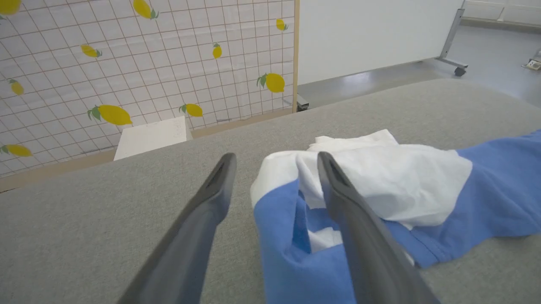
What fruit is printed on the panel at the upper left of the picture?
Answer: Lemons
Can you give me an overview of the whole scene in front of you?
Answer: My two dark gripper fingers reach over a grey surface where blue and white fabric lies bunched up, with part of it raised between the fingers. Behind the surface is a white panel with a grid and yellow lemons, next to a plain white board. A grey floor and a stand on a caster wheel can be seen in the upper right.
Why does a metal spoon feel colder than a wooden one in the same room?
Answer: Metal conducts heat away from your hand faster than wood does.
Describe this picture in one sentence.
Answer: Two dark gripper fingers are positioned over a crumpled blue and white piece of fabric on a grey surface, with a lemon-patterned grid backdrop behind it.
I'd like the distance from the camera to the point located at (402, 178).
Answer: 17.4cm.
